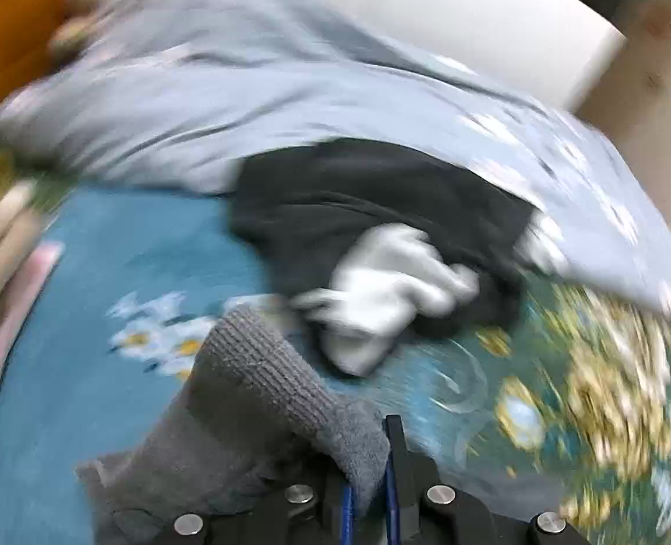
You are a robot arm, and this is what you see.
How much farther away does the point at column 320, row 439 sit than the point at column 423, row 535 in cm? 2
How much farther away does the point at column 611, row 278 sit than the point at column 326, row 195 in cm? 8
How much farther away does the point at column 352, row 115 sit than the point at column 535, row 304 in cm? 11
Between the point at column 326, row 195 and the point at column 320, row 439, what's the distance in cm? 36
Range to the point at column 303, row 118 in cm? 54
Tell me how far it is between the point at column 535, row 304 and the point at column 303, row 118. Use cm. 46
